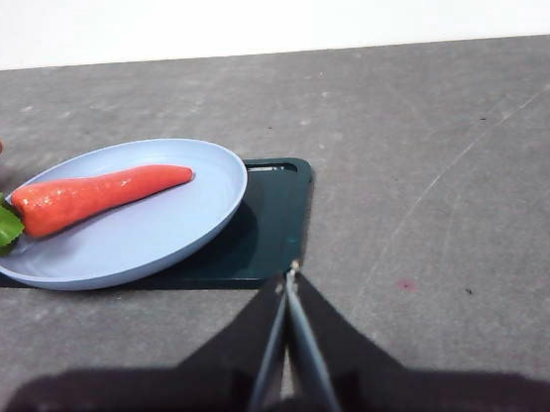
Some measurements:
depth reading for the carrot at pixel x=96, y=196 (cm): 35.9
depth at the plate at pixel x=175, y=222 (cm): 35.9
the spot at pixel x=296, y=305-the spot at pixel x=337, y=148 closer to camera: spot at pixel x=296, y=305
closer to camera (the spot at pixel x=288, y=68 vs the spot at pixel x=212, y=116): spot at pixel x=212, y=116
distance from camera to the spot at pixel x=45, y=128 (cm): 58.1
